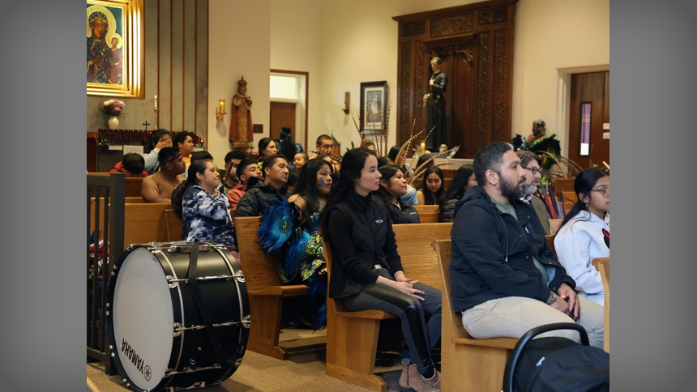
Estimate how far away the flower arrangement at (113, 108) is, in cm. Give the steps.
Edge pixels: (101, 107), (124, 107)
True size ≈ 33.0 cm
Apparent size = 124 - 101 = 23 px
Focal length ≈ 740 px
Distance = focal length * true size / apparent size = 740 * 33.0 / 23 = 1061.7 cm
